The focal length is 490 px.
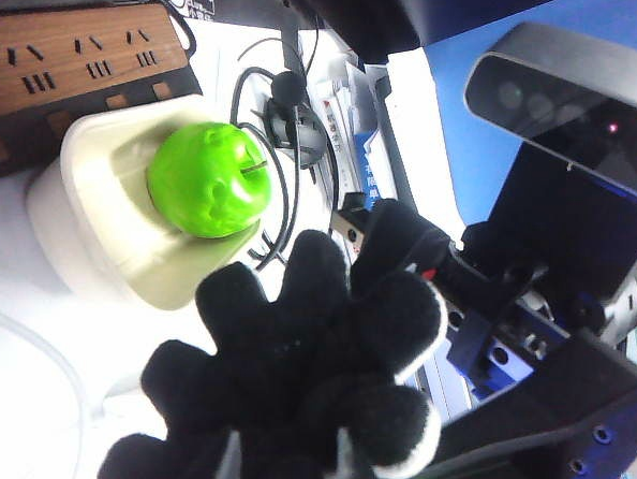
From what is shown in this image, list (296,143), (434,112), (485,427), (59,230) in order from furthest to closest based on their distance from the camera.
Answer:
(434,112) > (296,143) > (59,230) > (485,427)

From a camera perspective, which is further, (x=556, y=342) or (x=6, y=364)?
(x=6, y=364)

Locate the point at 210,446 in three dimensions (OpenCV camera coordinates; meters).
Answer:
(-0.019, 0.036, 0.087)

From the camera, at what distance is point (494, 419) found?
0.124 metres

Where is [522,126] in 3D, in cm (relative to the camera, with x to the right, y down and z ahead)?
(5.9, -3.3, 13.9)

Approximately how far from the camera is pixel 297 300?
0.125 metres

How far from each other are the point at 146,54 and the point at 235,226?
125mm

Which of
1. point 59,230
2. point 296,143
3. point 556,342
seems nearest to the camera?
point 556,342

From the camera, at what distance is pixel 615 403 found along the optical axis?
12.2 cm

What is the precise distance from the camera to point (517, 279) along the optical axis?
0.169m

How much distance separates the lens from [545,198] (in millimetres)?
167

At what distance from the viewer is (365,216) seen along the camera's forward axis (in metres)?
0.219

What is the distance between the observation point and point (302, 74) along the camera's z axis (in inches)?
23.86

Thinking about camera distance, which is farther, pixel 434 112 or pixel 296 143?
pixel 434 112

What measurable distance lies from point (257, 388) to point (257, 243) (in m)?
0.359

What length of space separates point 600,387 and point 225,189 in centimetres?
24.9

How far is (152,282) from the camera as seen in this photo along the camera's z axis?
0.309 meters

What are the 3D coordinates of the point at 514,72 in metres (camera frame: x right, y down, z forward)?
(0.053, -0.045, 0.130)

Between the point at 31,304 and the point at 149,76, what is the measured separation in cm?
15.7

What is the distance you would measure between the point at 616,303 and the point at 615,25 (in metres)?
0.684

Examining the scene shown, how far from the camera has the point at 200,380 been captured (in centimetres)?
12.0

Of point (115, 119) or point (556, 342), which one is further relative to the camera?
point (115, 119)

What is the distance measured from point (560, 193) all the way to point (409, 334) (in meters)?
0.088
